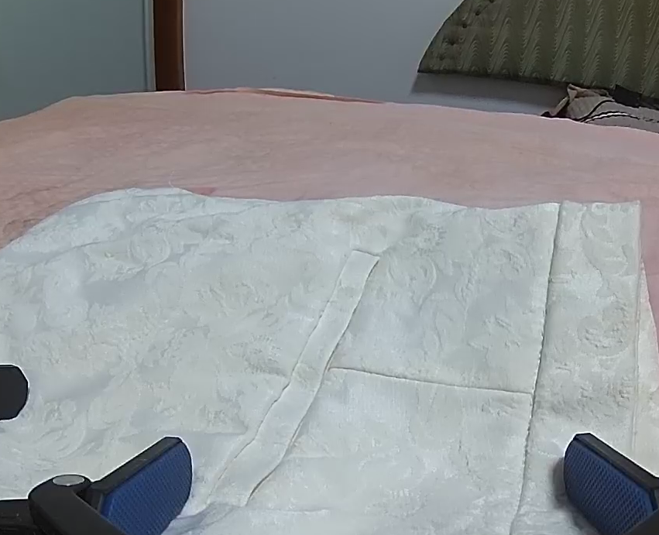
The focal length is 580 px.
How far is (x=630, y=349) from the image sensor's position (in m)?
0.148

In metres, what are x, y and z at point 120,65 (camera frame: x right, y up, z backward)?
(-0.622, 0.600, -1.579)

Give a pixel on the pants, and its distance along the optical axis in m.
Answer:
(309,333), 0.175 m

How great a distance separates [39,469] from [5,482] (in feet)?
0.036

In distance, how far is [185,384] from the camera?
164mm

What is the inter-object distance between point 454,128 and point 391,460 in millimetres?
543

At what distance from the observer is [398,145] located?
559 millimetres

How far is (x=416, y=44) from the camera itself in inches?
59.52

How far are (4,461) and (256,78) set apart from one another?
1.697 m

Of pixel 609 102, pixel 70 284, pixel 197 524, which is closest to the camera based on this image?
pixel 197 524

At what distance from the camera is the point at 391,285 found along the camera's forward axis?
0.184 metres

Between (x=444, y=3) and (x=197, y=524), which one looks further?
(x=444, y=3)

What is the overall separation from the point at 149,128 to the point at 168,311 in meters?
0.493

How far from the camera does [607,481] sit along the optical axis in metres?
0.105

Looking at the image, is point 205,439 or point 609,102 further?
point 609,102

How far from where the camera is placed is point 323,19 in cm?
157.4

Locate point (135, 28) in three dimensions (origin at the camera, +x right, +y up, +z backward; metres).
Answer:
(-0.599, 0.732, -1.609)

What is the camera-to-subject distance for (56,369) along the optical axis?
0.169 metres
